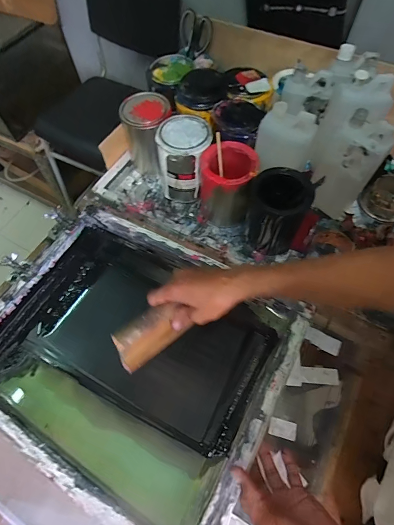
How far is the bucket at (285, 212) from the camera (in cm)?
60.7
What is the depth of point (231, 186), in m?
0.595
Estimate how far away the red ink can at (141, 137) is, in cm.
71.1
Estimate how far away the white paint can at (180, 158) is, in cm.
67.5
